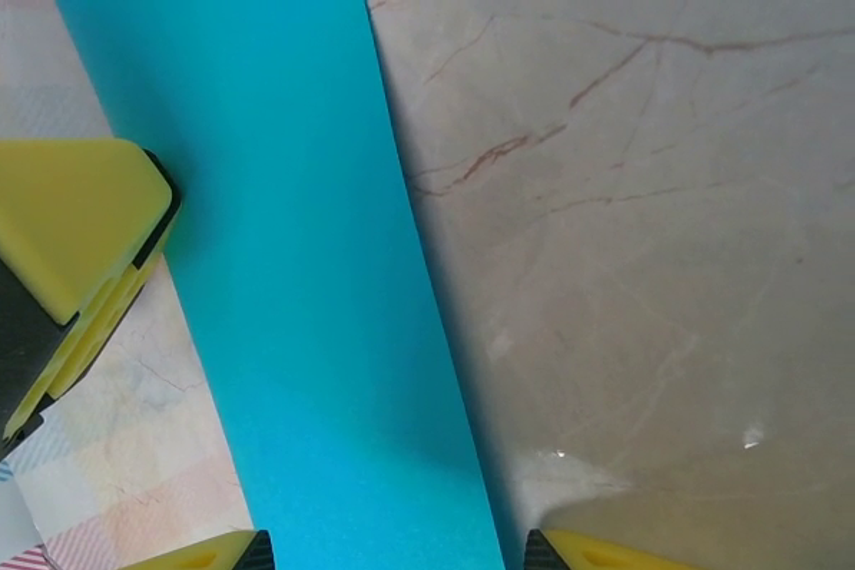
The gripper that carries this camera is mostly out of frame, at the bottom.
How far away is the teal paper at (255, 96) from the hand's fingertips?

8.6 cm

